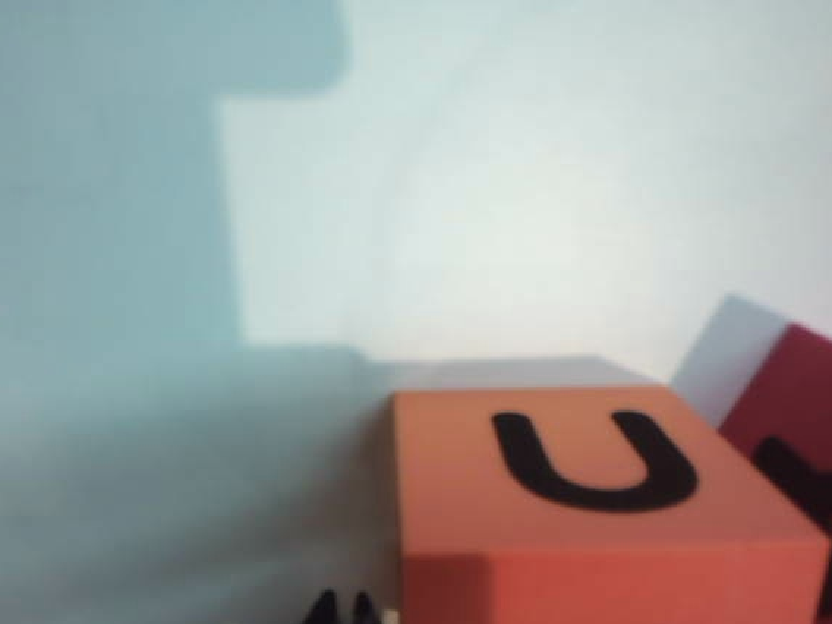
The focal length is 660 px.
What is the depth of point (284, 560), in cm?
13.8
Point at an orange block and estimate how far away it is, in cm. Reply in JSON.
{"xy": [601, 542], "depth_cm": 7.7}
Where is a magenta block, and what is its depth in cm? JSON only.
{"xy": [806, 440], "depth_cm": 10.7}
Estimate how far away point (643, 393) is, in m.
0.122
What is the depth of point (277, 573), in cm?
13.9
